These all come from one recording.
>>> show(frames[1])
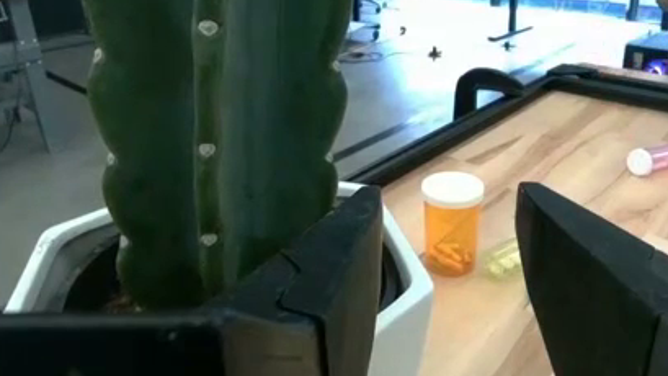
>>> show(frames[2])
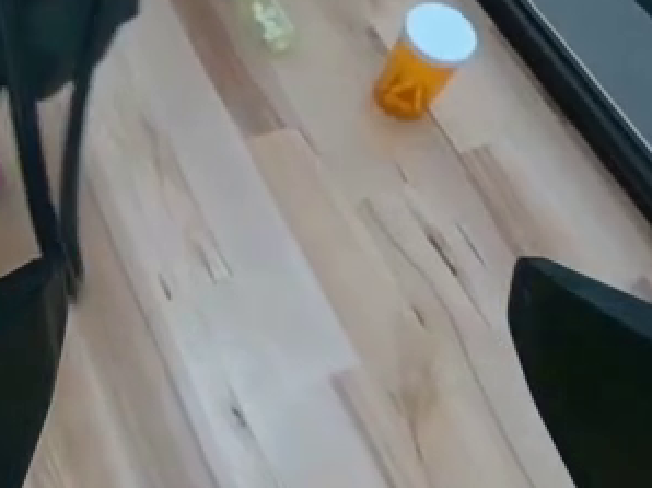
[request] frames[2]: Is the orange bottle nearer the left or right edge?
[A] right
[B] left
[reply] [A]
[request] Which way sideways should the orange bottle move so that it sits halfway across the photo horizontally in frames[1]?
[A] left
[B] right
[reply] [A]
